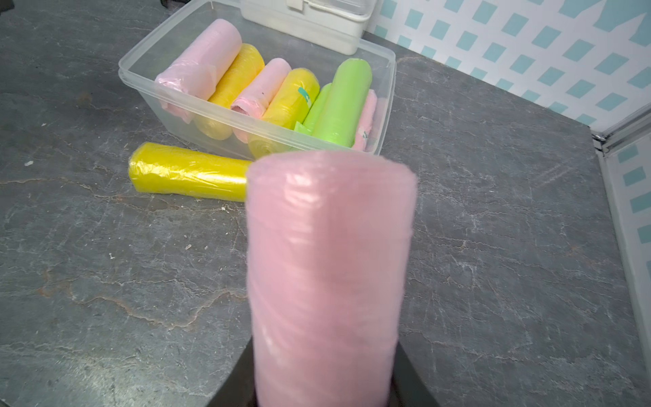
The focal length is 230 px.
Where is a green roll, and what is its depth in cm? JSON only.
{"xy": [335, 128], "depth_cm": 25.5}
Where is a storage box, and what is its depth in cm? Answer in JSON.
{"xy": [145, 61], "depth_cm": 26.0}
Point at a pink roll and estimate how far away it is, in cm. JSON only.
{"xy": [193, 75], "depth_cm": 26.1}
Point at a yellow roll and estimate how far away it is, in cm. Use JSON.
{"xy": [165, 170], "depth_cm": 25.1}
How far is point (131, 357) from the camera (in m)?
0.209
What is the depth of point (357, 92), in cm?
28.6
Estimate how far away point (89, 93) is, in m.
0.339
